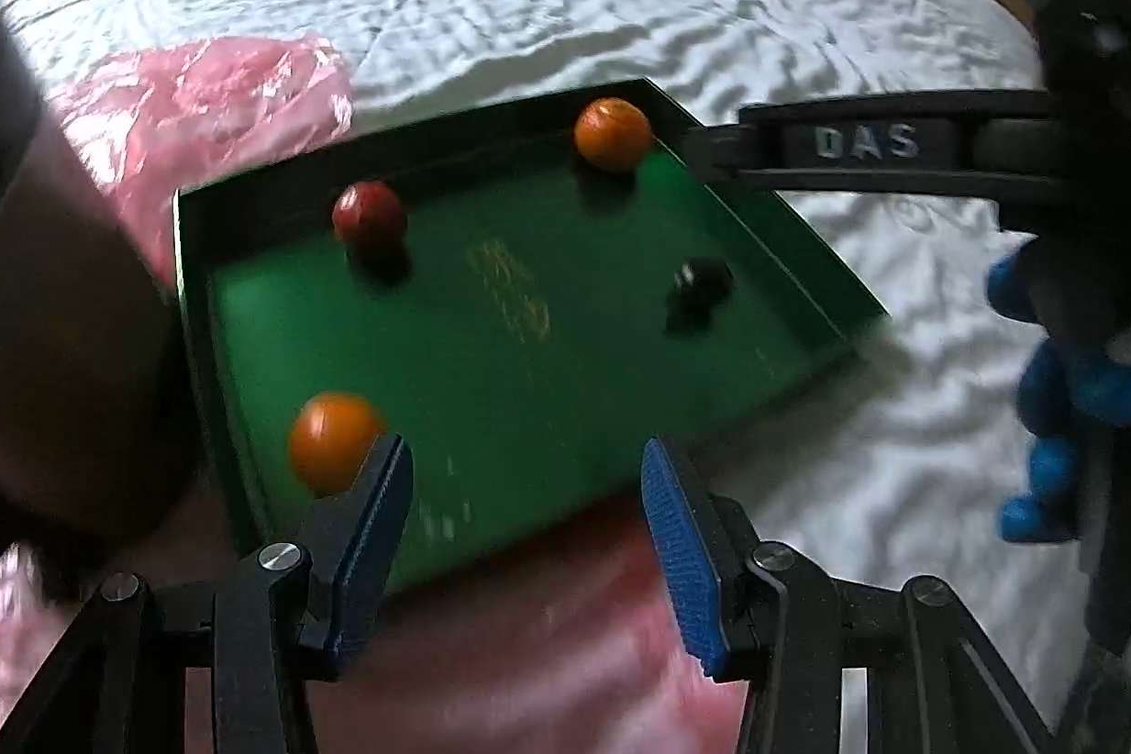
(1) What does the red fruit near (x=369, y=216) measure across?
Solution: ~4 cm
(2) Where along the depth axis is the green tray near (x=526, y=364), counting from the camera?
Solution: ~24 cm
(3) Give me the direct distance from the red fruit near (x=369, y=216) to the green tray near (x=526, y=364).
Solution: ~10 cm
